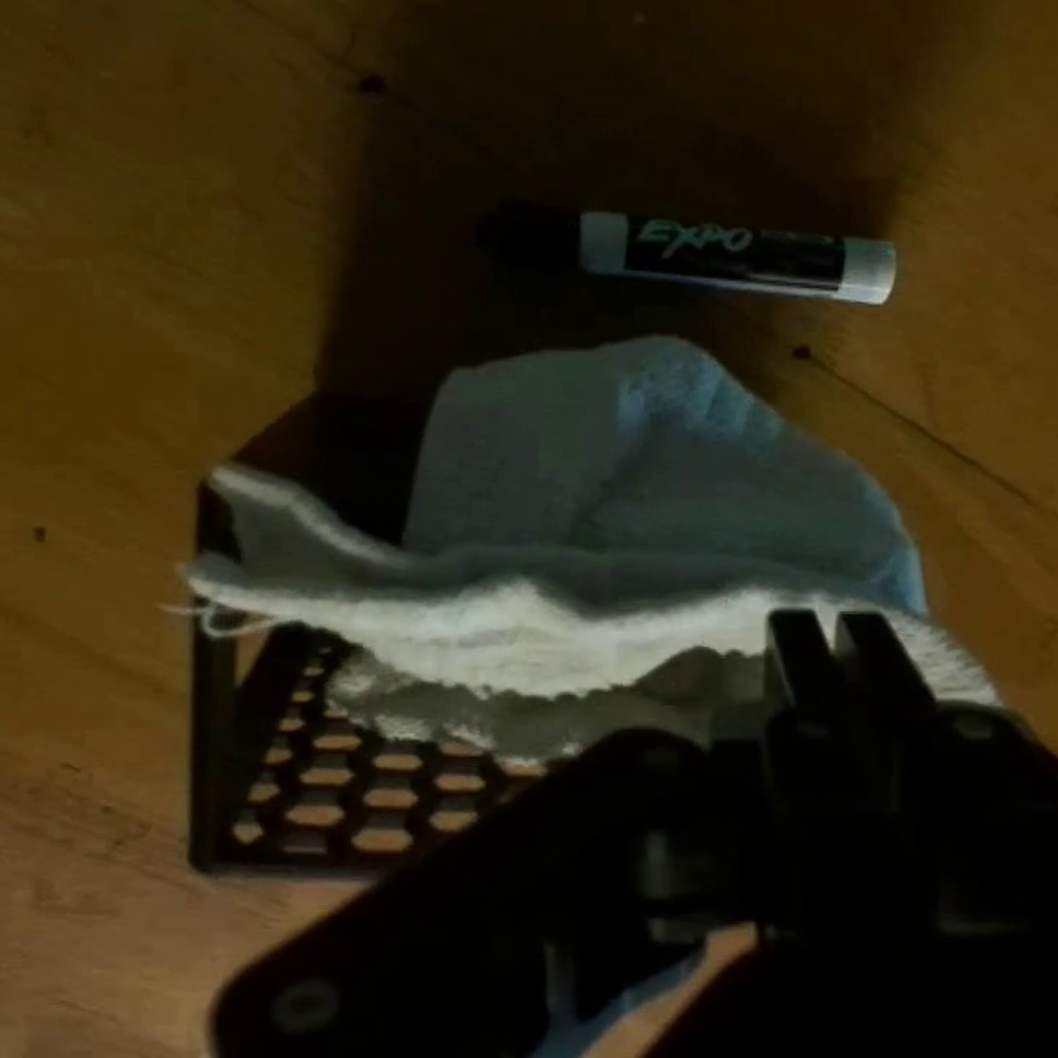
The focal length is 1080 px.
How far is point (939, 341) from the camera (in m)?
0.340
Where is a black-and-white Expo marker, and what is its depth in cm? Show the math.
Location: (735, 254)
Endpoints: (479, 230), (895, 275)
Size in pixels = √((895 - 479)² + (275 - 230)²) = 418 px
Real size ≈ 12.1 cm
Distance from the camera = focal length · real size / size in pixels = 1080 · 12.1 / 418 = 31.3 cm
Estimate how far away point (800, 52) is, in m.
0.313
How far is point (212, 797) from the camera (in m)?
0.214
